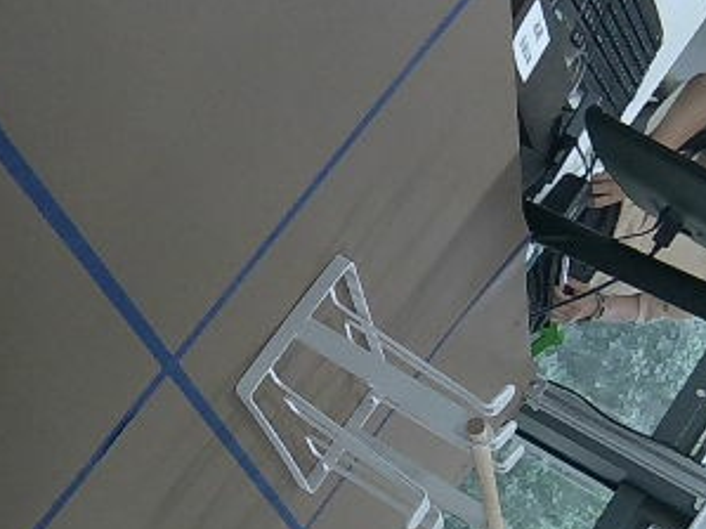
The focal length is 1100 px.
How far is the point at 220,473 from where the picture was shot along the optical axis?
83.2 centimetres

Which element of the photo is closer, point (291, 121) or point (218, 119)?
point (218, 119)

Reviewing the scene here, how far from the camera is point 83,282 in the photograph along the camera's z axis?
591 mm

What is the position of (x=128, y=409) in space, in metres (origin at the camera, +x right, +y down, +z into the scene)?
(-0.141, 0.091, 0.684)

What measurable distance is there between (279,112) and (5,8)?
232 mm

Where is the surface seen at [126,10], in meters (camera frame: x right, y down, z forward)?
(-0.106, -0.118, 0.529)

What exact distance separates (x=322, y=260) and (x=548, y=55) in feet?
1.36

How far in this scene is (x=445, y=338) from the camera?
1.12 meters

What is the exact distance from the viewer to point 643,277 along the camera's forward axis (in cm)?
126.5

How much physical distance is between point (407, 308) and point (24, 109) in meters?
0.54

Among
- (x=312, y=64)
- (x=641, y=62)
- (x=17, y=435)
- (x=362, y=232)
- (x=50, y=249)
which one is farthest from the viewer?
(x=641, y=62)

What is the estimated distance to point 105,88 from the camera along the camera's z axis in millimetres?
540

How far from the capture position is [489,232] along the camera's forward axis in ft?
3.56

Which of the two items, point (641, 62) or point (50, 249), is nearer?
point (50, 249)

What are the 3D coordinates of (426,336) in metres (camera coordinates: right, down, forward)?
(0.072, 0.071, 1.076)

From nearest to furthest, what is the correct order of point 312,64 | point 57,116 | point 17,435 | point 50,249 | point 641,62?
point 57,116 → point 50,249 → point 17,435 → point 312,64 → point 641,62

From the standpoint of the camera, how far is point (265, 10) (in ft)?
2.03

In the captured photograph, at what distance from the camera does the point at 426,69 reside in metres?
0.81

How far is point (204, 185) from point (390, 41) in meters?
0.19

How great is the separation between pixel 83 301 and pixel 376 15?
26.9 centimetres

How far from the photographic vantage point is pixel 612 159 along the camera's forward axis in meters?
1.14

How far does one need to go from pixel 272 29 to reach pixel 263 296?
7.97 inches

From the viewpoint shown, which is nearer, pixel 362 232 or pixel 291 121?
pixel 291 121
